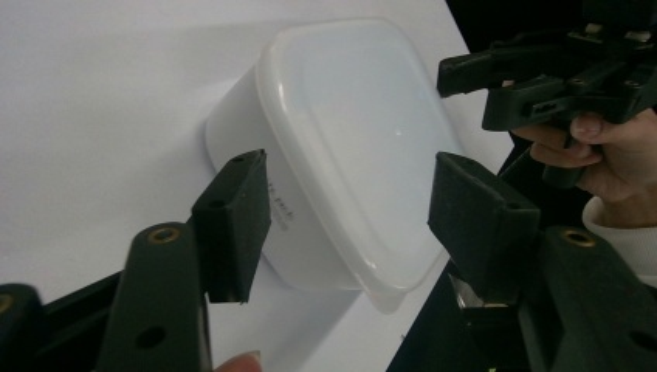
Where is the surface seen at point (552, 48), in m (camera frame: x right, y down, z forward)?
(0.147, -0.089, 0.217)

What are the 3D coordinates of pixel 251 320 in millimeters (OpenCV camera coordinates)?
(-33, 59, 146)

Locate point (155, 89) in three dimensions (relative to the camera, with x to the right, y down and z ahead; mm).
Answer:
(-75, -42, 146)

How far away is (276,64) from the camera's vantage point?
4.23 inches

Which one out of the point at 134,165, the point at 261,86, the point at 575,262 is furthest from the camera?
the point at 134,165

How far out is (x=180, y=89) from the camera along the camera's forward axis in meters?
0.154

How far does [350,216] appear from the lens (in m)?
0.111

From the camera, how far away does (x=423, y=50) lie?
0.373 m

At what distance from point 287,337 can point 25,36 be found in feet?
0.514

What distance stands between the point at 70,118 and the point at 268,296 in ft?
0.349

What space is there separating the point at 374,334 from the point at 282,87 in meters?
0.154

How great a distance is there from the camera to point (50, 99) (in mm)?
118

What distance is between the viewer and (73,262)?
0.358ft

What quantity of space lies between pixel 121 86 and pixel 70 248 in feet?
0.221

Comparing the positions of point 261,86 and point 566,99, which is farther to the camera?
point 566,99

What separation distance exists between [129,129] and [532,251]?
0.144 metres

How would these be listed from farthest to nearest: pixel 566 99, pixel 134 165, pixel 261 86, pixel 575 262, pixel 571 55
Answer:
pixel 571 55 → pixel 566 99 → pixel 134 165 → pixel 261 86 → pixel 575 262

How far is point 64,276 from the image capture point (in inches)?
4.20

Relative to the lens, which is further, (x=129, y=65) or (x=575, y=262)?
(x=129, y=65)

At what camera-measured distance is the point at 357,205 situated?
116 mm

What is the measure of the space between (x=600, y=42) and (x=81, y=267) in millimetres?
288

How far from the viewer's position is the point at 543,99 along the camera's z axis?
172 mm

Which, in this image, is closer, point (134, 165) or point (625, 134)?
point (134, 165)
